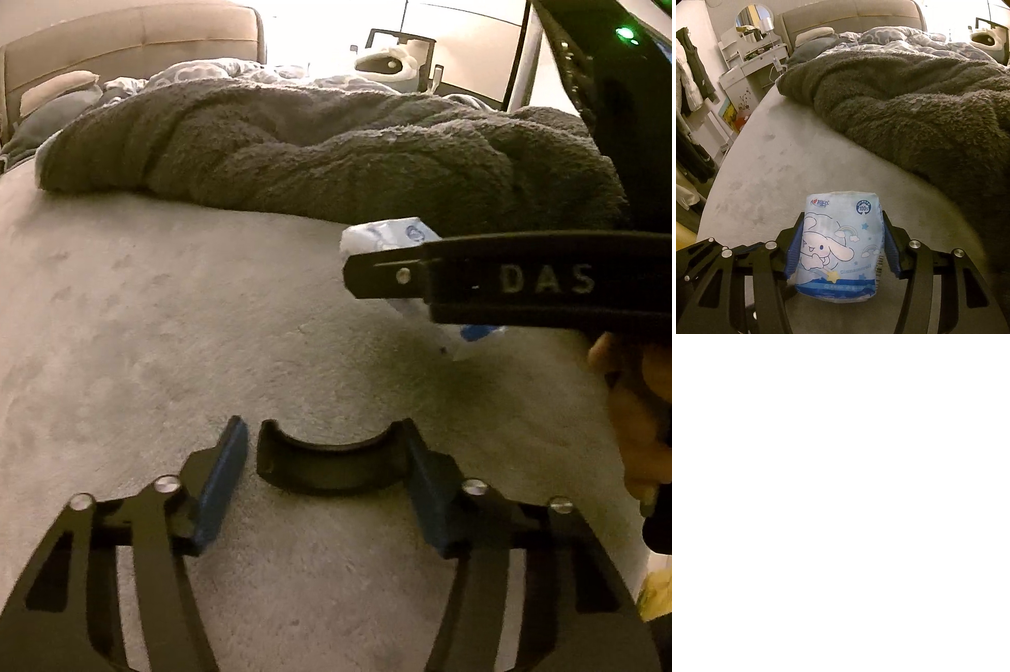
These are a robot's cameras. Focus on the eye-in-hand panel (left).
Input: What is the distance between the camera and the spot at (302,127)?
Output: The spot at (302,127) sits about 10.4 inches away.
Input: what depth is the spot at (383,523) at
Output: It's 3.9 inches away.
Input: Please tell me the depth of the spot at (213,601) as seen from the camera.
Output: Depth: 2.8 inches.
Input: Find the distance between the spot at (259,151) and the camera.
Output: 8.6 inches or so.
